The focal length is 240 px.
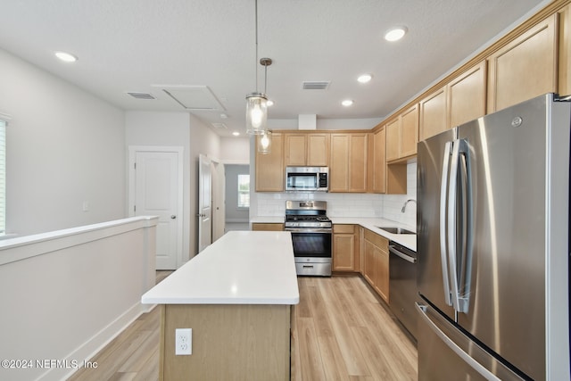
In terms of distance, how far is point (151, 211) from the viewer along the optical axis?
13.8ft

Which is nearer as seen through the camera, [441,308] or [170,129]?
[441,308]

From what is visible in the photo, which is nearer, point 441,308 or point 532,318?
point 532,318

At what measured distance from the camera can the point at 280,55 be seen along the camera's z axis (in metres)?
2.38

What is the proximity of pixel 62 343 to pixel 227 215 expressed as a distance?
312 inches

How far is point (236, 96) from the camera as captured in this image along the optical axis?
3461 mm

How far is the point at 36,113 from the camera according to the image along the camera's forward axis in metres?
2.65

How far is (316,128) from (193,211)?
8.90 feet

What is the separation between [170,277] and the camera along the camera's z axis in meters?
1.32

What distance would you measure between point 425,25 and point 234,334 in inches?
98.4

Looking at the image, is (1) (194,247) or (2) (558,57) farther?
(1) (194,247)

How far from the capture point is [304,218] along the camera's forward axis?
4.28 meters

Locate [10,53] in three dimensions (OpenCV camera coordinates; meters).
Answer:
(-2.69, -1.33, 2.39)

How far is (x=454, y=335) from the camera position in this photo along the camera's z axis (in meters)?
1.26

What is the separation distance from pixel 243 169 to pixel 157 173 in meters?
5.62

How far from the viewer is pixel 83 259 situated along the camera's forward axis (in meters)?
1.99

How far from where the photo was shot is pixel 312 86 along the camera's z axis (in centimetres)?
306

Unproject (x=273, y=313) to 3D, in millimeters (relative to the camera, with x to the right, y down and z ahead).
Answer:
(-54, 556, 1104)

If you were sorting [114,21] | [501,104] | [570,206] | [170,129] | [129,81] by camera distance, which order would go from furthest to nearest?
1. [170,129]
2. [129,81]
3. [114,21]
4. [501,104]
5. [570,206]

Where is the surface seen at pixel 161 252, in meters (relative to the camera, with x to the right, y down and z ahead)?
(-2.15, 1.08, 4.22)

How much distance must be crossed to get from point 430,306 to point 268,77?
8.71 ft

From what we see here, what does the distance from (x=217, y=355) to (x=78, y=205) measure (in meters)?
3.23

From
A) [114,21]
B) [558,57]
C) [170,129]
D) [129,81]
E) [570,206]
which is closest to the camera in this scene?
[570,206]
